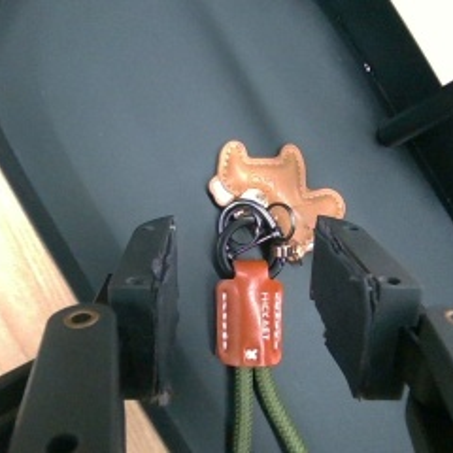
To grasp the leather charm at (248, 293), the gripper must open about 2.5 cm.
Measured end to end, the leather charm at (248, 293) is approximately 3.9 cm.
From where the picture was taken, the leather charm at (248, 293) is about 15.6 cm away.
